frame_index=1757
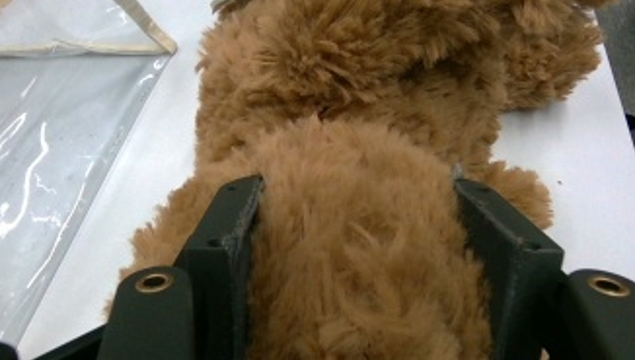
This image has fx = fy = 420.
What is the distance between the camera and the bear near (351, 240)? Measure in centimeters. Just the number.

8.8

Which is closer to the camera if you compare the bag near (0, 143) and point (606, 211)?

point (606, 211)

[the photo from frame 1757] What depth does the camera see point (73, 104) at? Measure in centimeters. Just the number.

30.3

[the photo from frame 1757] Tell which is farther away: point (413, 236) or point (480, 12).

point (480, 12)

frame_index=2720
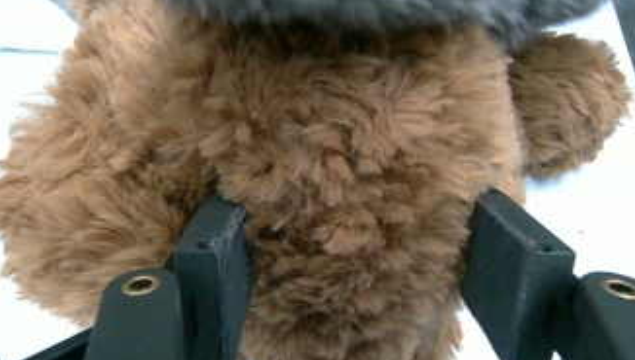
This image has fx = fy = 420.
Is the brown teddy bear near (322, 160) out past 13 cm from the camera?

no

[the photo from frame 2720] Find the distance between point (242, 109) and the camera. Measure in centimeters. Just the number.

8.1

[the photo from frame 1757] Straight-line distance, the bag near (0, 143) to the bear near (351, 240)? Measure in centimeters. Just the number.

30.6

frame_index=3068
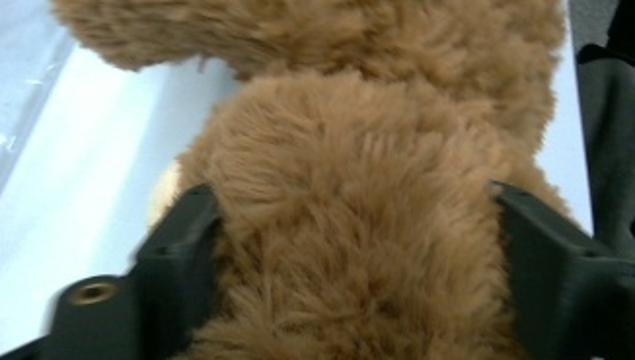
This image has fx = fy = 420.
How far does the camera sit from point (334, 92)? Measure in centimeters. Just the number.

9.9

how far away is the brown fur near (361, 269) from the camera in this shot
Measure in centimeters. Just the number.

8.2

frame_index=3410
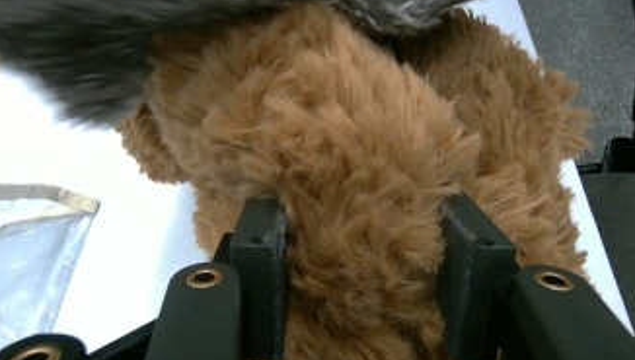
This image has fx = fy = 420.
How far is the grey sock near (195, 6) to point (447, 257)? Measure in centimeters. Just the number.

8.4

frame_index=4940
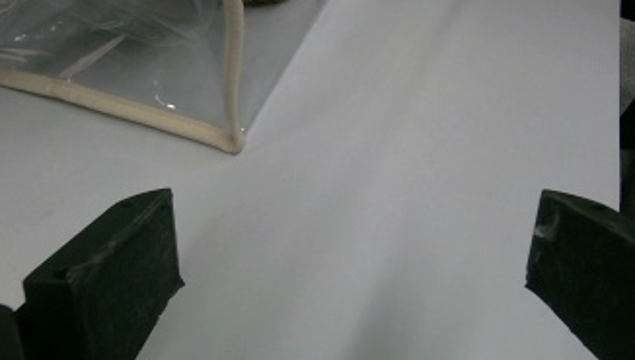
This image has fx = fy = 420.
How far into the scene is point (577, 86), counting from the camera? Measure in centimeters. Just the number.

27.9

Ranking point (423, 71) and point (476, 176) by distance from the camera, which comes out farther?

point (423, 71)

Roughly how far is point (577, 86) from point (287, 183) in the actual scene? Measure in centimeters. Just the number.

20.7

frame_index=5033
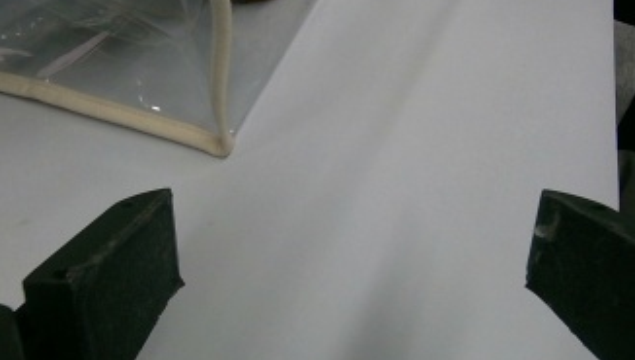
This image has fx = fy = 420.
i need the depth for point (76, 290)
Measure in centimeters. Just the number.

6.3

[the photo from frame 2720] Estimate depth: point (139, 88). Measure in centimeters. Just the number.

8.7

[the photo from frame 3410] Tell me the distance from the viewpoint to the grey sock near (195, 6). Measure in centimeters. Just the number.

10.5

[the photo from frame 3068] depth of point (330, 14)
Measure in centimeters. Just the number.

11.2

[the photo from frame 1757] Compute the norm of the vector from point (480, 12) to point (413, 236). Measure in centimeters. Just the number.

11.7

